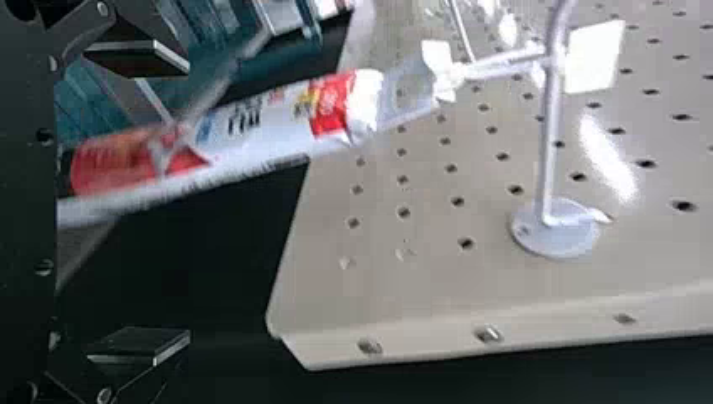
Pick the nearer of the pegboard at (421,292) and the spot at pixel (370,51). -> The pegboard at (421,292)
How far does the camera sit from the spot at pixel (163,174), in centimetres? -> 12 centimetres
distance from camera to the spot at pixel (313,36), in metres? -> 0.41 metres
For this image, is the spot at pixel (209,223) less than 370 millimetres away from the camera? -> Yes
